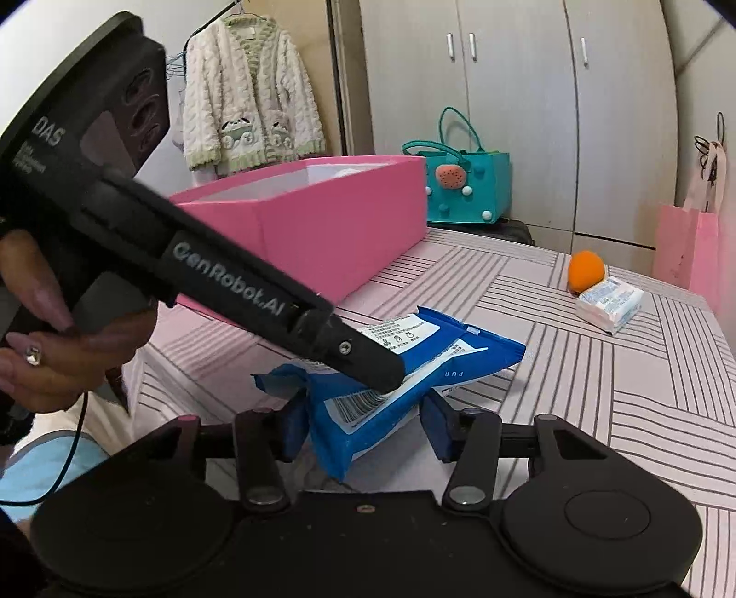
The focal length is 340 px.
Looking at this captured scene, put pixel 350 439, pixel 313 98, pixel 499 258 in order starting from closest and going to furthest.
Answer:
pixel 350 439, pixel 499 258, pixel 313 98

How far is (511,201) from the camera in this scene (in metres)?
0.984

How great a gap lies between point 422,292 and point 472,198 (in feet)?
2.229

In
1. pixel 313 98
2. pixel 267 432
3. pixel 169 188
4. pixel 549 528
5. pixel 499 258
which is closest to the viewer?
pixel 549 528

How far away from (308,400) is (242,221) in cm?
13.8

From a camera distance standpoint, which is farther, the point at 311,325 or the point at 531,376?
the point at 531,376

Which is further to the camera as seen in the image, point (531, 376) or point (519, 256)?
point (519, 256)

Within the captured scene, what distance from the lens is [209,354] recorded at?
0.828 ft

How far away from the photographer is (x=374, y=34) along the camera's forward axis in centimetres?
89.7

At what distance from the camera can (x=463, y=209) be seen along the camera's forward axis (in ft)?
2.955

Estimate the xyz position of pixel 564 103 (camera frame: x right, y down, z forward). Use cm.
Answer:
(60.0, -64.2, 74.2)

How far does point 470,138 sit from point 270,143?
28.03 inches

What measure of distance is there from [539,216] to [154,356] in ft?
3.556

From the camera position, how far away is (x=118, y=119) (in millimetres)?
90

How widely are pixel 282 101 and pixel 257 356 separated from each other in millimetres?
1254

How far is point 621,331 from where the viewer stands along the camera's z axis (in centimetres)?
22.7

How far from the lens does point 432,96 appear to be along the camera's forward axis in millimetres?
936

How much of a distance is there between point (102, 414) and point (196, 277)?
0.908 meters

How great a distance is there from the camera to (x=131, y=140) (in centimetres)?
11.1

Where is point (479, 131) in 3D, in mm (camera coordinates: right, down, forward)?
(366, -590, 925)

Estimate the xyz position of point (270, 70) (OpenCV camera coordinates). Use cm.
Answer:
(-35.5, -94.7, 102.4)

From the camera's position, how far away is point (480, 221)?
0.894 metres

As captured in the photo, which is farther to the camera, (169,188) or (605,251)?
(169,188)
